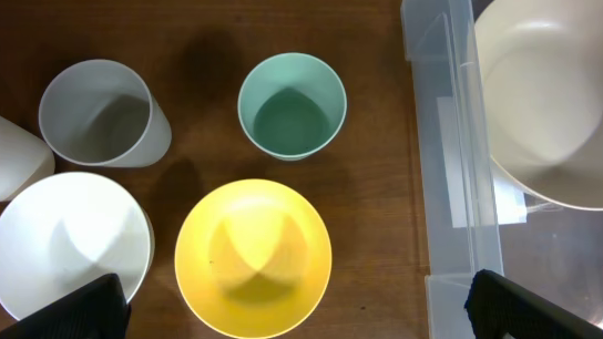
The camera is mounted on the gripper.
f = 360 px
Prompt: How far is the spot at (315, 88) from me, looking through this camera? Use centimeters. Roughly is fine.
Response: 30

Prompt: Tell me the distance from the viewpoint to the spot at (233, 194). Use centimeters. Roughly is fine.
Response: 30

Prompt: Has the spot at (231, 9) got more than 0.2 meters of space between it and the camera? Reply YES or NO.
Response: YES

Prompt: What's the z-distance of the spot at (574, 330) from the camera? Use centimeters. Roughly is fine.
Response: 6

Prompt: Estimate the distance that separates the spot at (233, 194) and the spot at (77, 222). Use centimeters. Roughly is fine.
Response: 14

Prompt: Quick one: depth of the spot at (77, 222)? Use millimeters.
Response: 312

